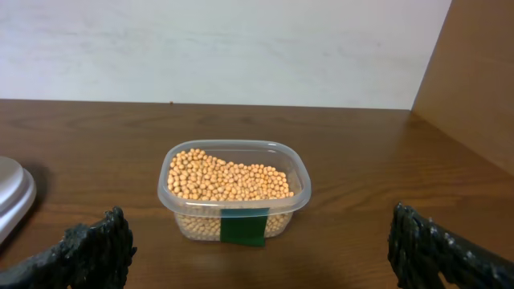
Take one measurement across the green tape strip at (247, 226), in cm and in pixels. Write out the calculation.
True span ≈ 4.4 cm
Opposite edges: (220, 225), (264, 227)
Span in the image = √((264 − 220)² + (227 − 225)²) = 44 px
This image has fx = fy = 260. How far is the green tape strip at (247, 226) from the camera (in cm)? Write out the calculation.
Depth = focal length × true span ÷ span in the image = 260 × 4.4 ÷ 44 = 26.0 cm
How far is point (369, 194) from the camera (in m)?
0.383
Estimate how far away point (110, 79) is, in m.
0.541
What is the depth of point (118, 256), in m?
0.088
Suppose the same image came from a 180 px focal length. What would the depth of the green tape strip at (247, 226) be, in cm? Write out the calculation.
Depth = focal length × true span ÷ span in the image = 180 × 4.4 ÷ 44 = 18.0 cm
